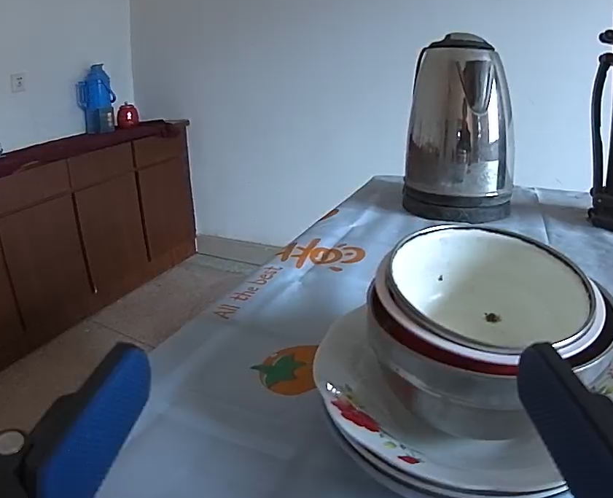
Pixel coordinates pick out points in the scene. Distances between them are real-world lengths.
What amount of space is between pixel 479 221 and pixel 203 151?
2.067m

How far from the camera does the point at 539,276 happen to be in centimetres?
22.5

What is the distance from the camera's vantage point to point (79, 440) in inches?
2.96

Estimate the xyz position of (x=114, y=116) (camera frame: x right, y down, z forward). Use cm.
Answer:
(-111.2, -74.3, 231.8)

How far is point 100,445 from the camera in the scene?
8.2 cm

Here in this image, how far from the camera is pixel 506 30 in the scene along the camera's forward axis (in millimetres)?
1513

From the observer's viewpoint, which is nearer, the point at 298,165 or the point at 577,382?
the point at 577,382

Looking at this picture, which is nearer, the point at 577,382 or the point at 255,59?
the point at 577,382

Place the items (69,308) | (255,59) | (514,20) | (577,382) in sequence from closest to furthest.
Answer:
(577,382) → (514,20) → (69,308) → (255,59)

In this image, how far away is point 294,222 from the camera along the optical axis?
2.288m

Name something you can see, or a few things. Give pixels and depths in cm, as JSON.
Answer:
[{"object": "bowls", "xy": [490, 312], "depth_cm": 24.8}, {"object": "steel kettle", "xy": [459, 130], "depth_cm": 53.6}]

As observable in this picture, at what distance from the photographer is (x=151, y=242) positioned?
226.9 centimetres

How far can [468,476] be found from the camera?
0.494 ft

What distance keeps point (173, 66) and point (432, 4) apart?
144.8 centimetres

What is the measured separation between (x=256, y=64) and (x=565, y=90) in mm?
1444

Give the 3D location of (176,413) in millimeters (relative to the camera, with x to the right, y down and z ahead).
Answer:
(-79, 99, 249)

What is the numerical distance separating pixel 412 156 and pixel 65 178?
162.8cm

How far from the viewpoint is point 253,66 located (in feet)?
6.802
